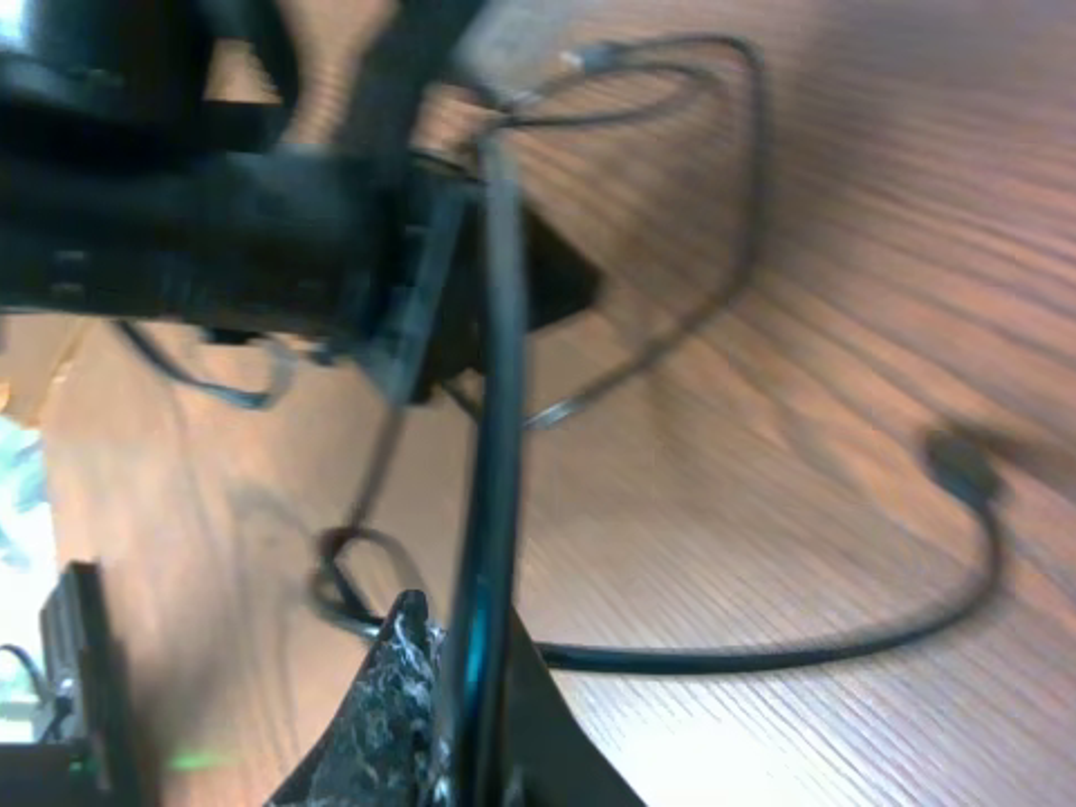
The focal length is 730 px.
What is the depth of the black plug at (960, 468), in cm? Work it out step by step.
Real span ≈ 1.6 cm
Opposite edges: (942, 487), (983, 446)
Span in pixels = √((983 - 942)² + (487 - 446)²) = 58 px
Distance = focal length · real span / span in pixels = 730 · 1.6 / 58 = 20.1 cm
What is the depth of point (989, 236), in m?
0.222
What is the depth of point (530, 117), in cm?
40.4
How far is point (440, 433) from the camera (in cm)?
36.5
